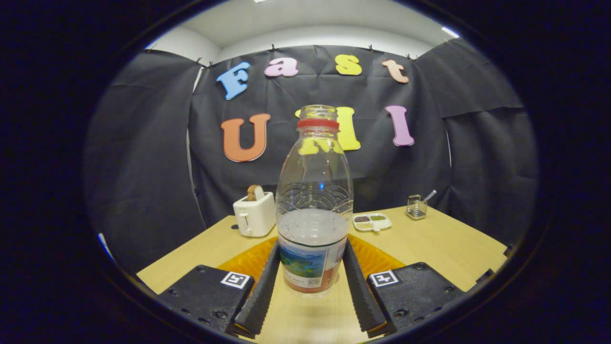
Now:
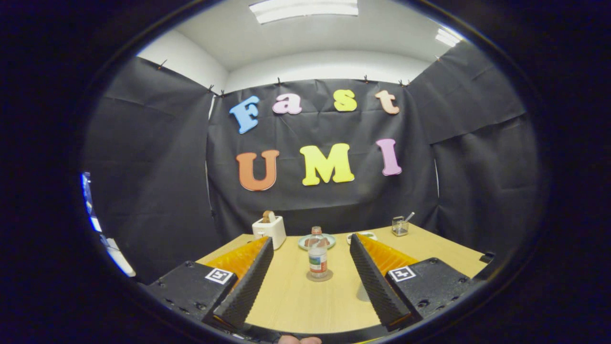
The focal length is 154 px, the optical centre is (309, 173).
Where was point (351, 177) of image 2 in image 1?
[357, 145]
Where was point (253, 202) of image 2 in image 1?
[239, 176]
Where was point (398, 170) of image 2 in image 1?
[410, 141]
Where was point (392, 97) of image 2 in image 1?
[400, 67]
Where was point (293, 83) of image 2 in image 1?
[289, 48]
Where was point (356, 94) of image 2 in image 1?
[361, 60]
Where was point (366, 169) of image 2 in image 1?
[374, 137]
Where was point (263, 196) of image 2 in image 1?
[250, 168]
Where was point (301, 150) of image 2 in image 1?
[297, 113]
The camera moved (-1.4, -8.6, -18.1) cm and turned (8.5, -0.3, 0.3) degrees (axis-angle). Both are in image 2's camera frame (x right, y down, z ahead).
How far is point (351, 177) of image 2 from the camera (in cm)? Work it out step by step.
Same point in image 1: (357, 145)
Lens distortion: too large to triangulate
Estimated depth ≈ 101.3 cm
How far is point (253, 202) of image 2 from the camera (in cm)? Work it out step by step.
Same point in image 1: (239, 176)
Lens distortion: too large to triangulate
Estimated depth ≈ 100.3 cm
